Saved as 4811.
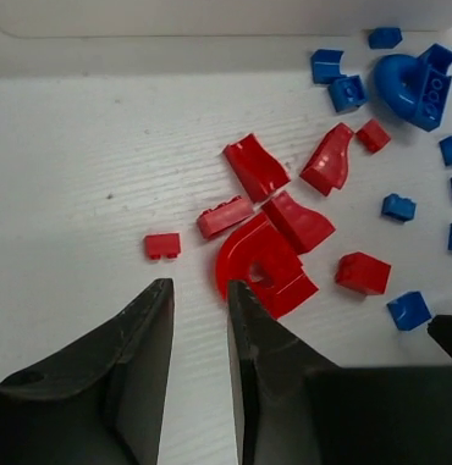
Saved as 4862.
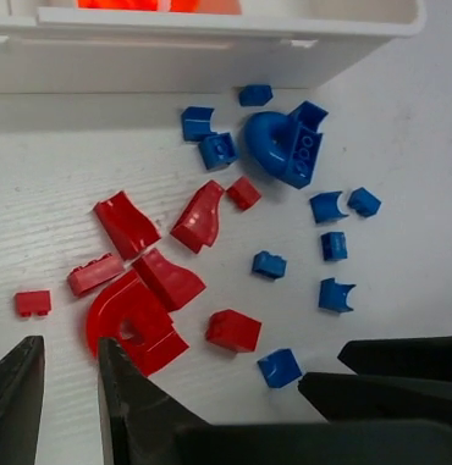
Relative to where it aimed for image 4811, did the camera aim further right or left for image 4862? Right
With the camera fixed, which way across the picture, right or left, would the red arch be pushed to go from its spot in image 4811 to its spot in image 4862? Left
